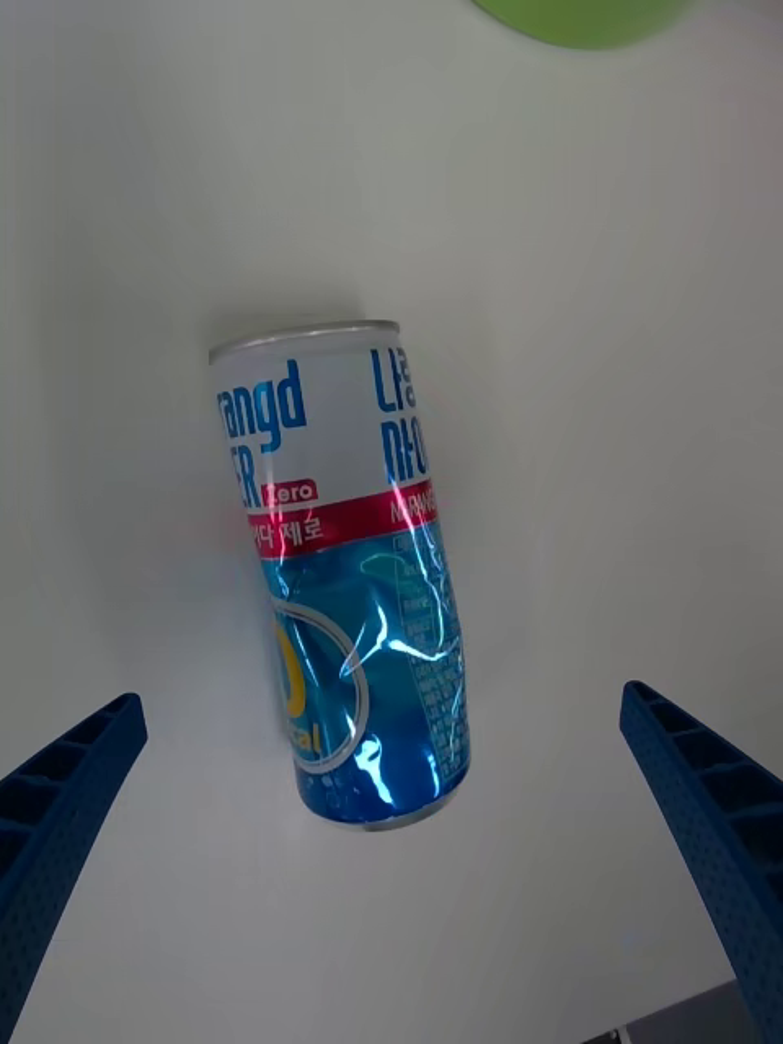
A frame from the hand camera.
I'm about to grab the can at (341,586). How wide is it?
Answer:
Approximately 4.9 centimeters.
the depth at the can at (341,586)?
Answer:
Depth: 15.9 centimeters.
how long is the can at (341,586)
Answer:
Best guess, 12.9 centimeters.
